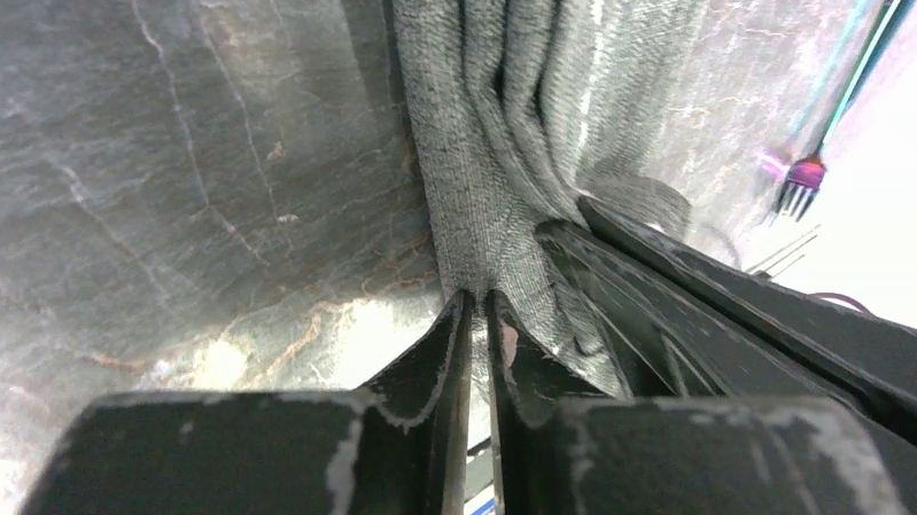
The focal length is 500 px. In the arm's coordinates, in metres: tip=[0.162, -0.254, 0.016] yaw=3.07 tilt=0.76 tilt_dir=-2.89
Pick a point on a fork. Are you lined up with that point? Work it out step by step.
Fork: pixel (806, 173)
Spot straight below the gripper: (456, 286)
Gap right in the image: about 0.319 m
Gap up in the image: about -0.077 m (measured parallel to the ground, though from here the point appears above the landing spot)
Image right, in the arm's axes = (cos(yaw), sin(yaw)) = (cos(3.07), sin(3.07)) = (-0.997, 0.072)
Image up, in the arm's axes = (-sin(yaw), cos(yaw)) = (-0.072, -0.997)
Move = gap right * image right + gap up * image up = 0.319 * (-0.997, 0.072) + (-0.077) * (-0.072, -0.997) = (-0.312, 0.100) m
Goal = tip + move = (0.162, -0.254) + (-0.312, 0.100) = (-0.150, -0.154) m
Length of the move = sqrt((-0.312)^2 + 0.100^2) = 0.328 m
Lined up (within 0.02 m)? 0.328 >= 0.02, so no
